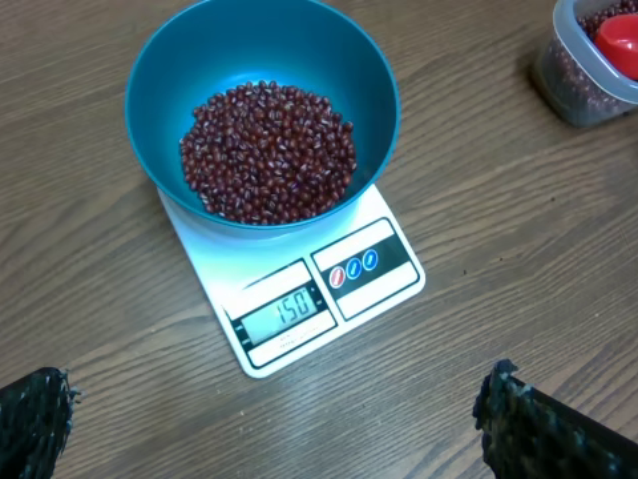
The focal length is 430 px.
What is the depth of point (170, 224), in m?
0.349
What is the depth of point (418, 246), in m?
0.352
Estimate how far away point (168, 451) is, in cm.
29.9
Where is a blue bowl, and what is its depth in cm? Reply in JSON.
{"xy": [233, 41], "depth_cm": 31.5}
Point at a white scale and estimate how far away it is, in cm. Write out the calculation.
Location: (298, 285)
Opposite edges: (205, 288), (382, 199)
Size in pixels = √((382 - 205)² + (288 - 199)²) = 198 px
True size ≈ 15.2 cm
Distance from the camera = focal length × true size / size in pixels = 430 × 15.2 / 198 = 33.0 cm
